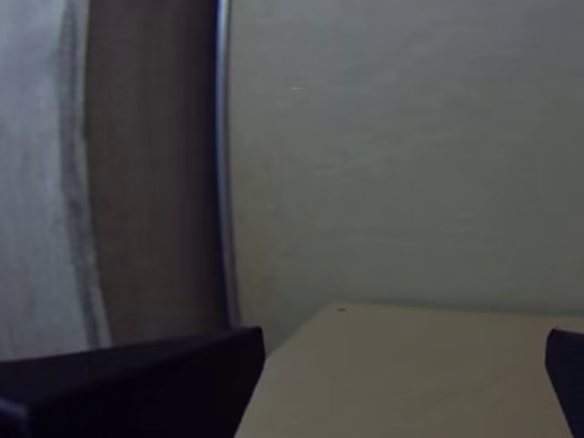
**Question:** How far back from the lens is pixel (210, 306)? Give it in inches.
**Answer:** Its depth is about 28.7 in.

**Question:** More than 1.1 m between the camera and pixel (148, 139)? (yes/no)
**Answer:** No.

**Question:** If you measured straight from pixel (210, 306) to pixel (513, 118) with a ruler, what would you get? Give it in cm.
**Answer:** They're about 50.7 cm apart.

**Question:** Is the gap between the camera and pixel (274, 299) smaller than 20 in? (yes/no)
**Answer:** No.

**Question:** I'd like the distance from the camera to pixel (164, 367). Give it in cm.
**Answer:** Its depth is about 7.1 cm.

